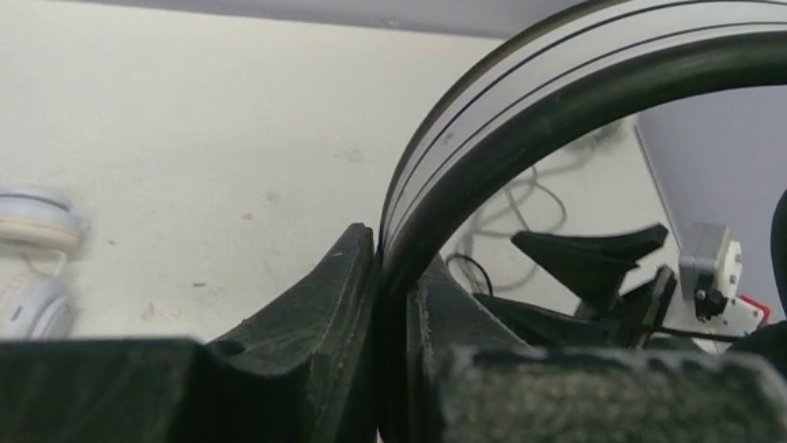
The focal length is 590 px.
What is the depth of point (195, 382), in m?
0.03
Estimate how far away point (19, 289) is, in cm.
48.9
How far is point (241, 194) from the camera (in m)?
0.68
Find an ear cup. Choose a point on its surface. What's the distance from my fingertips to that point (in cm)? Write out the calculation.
Where the fingertips would meet: pixel (393, 238), depth ≈ 14.9 cm
Ear cup: pixel (25, 221), depth ≈ 51.2 cm
Forward = object depth - fingertip depth = 51.2 - 14.9 = 36.3 cm
Right of the fingertips ≈ -33.5 cm
Down from the fingertips ≈ 2.7 cm
Total distance = sqrt(forward^2 + right^2 + down^2) = sqrt(36.3^2 + (-33.5)^2 + 2.7^2) = 49.5 cm
